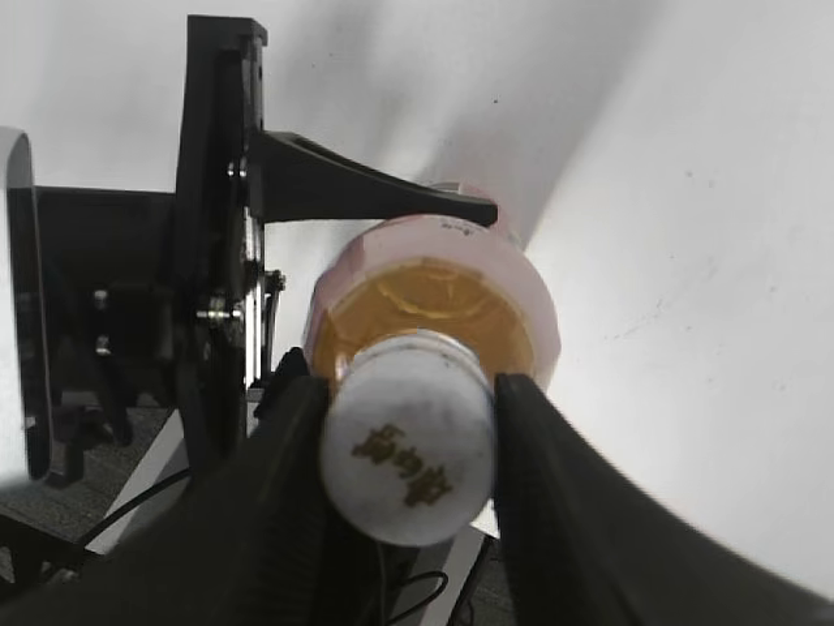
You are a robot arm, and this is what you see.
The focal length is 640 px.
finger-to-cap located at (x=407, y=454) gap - 2 centimeters.
